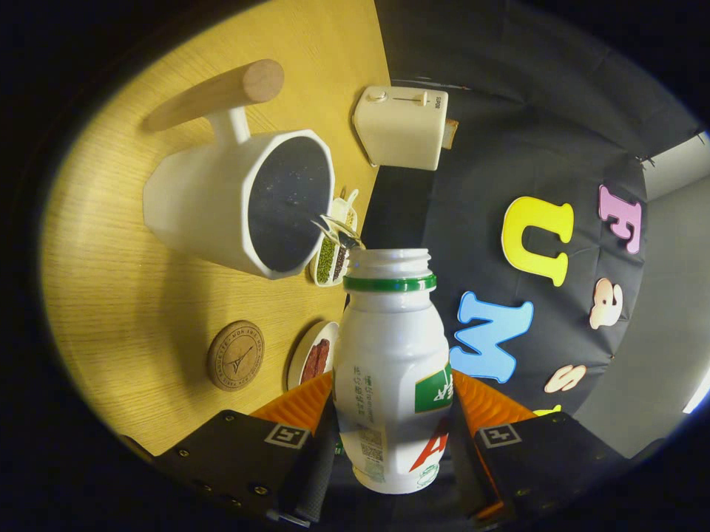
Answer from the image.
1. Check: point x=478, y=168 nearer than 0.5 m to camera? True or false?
false
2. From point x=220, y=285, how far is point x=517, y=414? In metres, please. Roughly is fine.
0.23 m
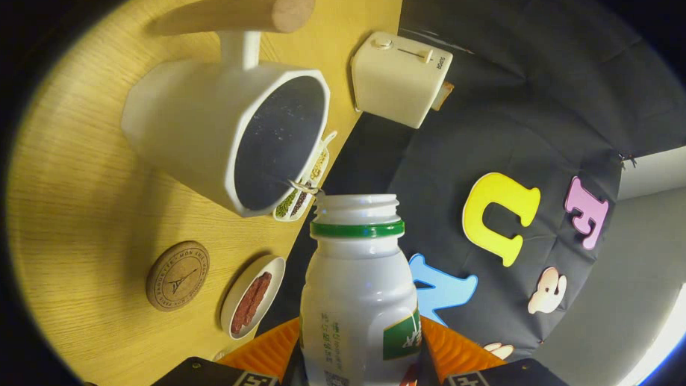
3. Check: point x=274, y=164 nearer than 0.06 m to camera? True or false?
false
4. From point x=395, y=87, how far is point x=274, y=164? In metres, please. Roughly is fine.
0.34 m
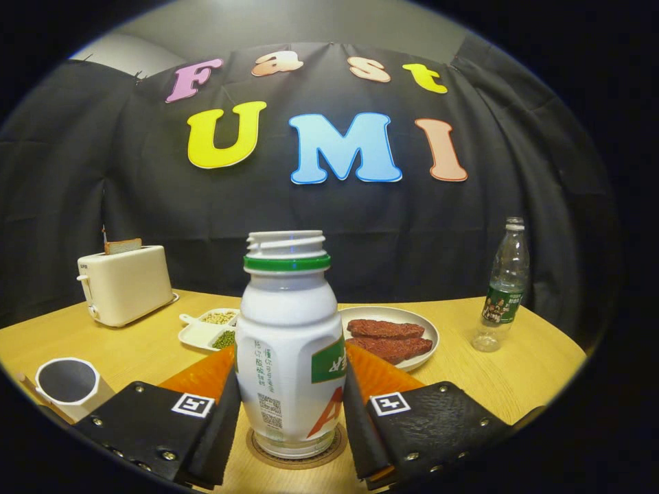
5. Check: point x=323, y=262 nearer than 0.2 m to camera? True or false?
true
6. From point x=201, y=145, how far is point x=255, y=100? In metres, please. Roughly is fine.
0.28 m
